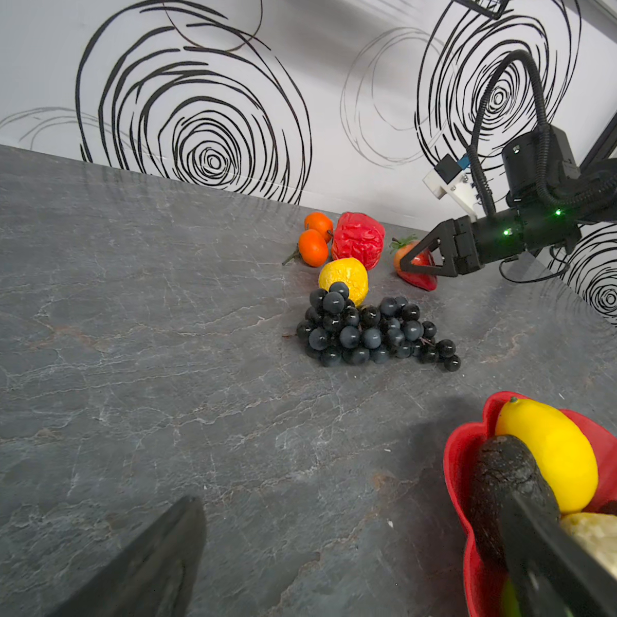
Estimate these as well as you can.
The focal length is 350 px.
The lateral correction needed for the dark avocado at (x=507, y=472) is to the right.
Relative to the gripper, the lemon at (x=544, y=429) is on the right.
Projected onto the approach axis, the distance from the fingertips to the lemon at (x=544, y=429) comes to 5.0in.
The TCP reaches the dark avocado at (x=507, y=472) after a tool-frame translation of 3.9in right, 3.9in down and 3.6in forward.
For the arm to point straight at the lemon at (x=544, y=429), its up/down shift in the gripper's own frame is 3.9in down.
